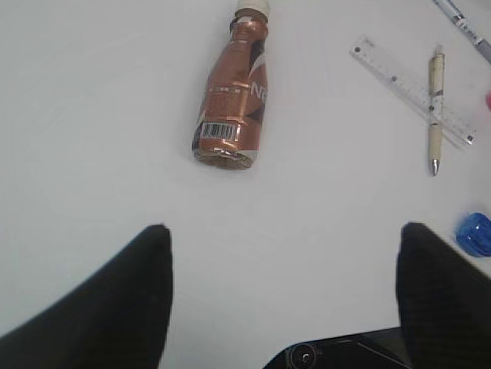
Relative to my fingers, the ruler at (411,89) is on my right.
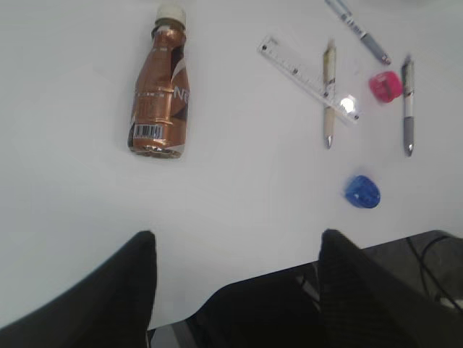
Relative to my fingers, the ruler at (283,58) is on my right.
